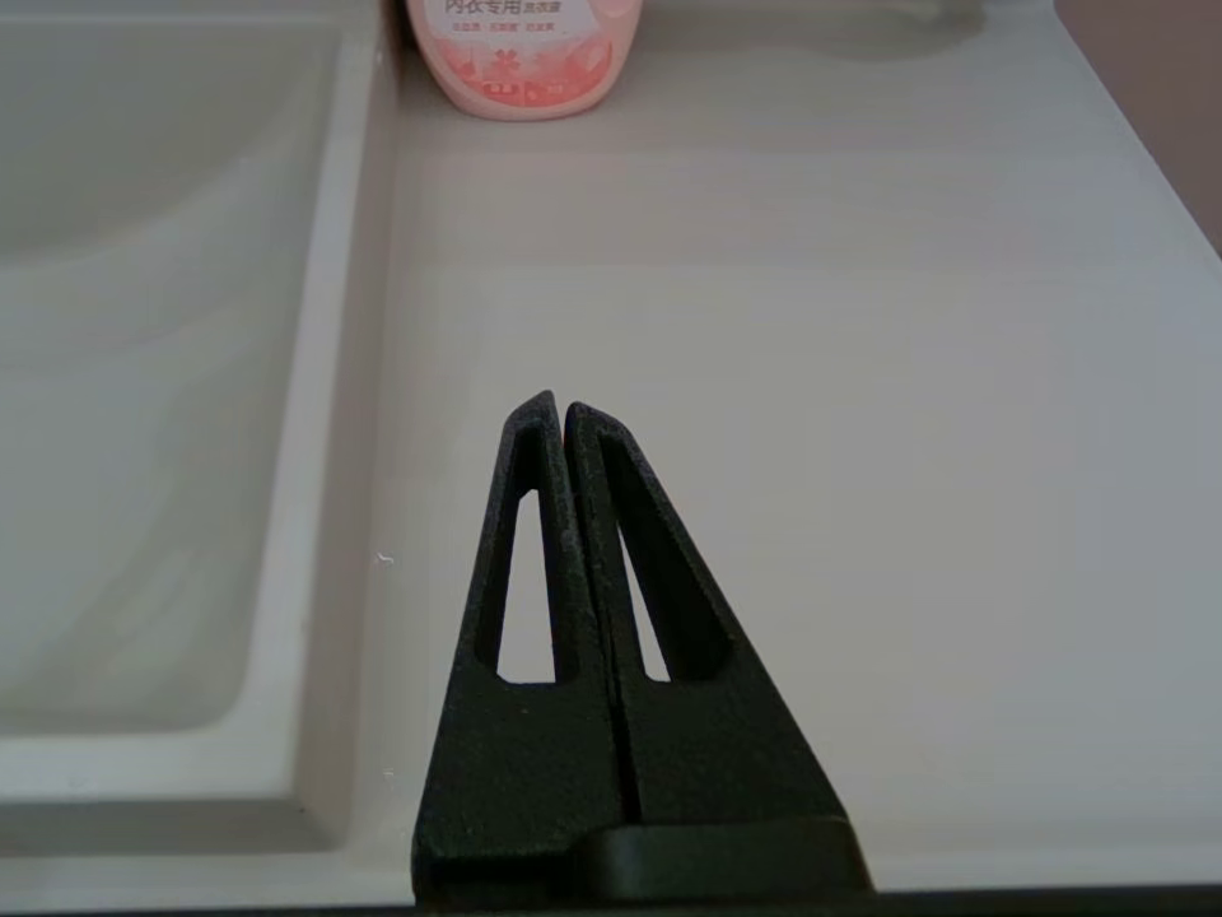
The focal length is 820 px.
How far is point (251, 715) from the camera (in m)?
0.20
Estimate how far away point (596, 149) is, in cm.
39.7
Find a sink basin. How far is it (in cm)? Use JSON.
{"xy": [27, 577], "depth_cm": 33.0}
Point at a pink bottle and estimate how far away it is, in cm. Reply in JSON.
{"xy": [525, 55], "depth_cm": 37.5}
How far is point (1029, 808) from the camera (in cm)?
24.5
